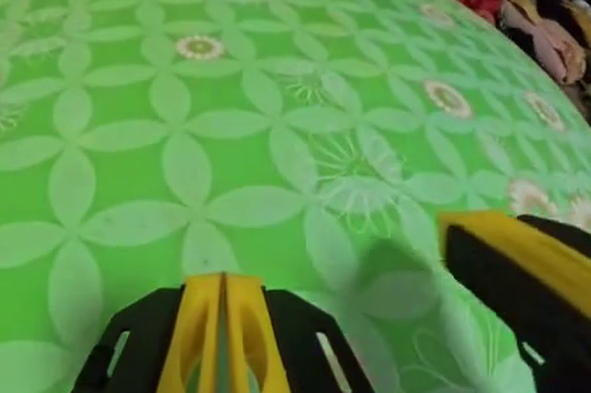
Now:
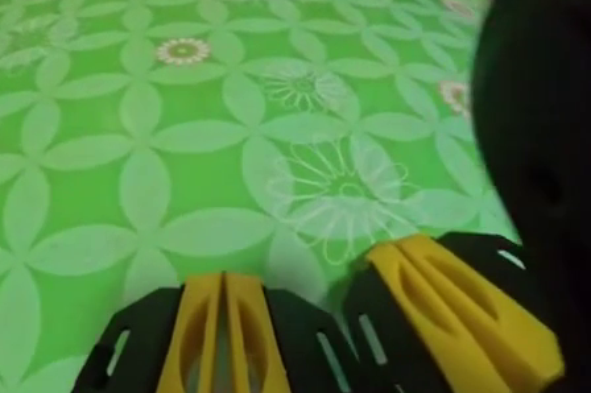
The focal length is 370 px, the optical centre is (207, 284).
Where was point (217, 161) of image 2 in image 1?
[248, 146]
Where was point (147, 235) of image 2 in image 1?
[196, 210]
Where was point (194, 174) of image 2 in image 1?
[230, 157]
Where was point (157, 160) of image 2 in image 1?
[194, 143]
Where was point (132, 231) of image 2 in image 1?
[183, 206]
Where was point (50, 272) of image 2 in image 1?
[107, 244]
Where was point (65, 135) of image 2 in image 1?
[100, 119]
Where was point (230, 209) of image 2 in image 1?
[266, 187]
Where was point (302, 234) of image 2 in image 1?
[329, 208]
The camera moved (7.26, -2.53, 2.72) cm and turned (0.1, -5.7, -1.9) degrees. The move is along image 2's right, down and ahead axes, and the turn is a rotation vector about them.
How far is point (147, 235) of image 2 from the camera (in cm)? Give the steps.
Same point in image 1: (196, 210)
Lens distortion: small
Corrected for the turn = (196, 210) rotated by (-0.1, 5.7, 1.9) degrees = (235, 211)
Disparity in x = 235 - 147 = 88 px
Pixels from centre = 235 - 207 = 28 px
Depth = (focal length · move right - pixels from centre · move ahead) / disparity = (370 · 7.26 - 28 · 2.72) / 88 = (2686.2 - 76.16) / 88 = 2610.04 / 88 = 29.7 cm
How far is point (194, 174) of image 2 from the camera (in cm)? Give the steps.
Same point in image 1: (230, 157)
Lens distortion: small
Corrected for the turn = (230, 157) rotated by (-0.1, 5.7, 1.9) degrees = (272, 158)
Disparity in x = 272 - 194 = 78 px
Pixels from centre = 272 - 207 = 65 px
Depth = (focal length · move right - pixels from centre · move ahead) / disparity = (370 · 7.26 - 65 · 2.72) / 78 = (2686.2 - 176.8) / 78 = 2509.4 / 78 = 32.2 cm
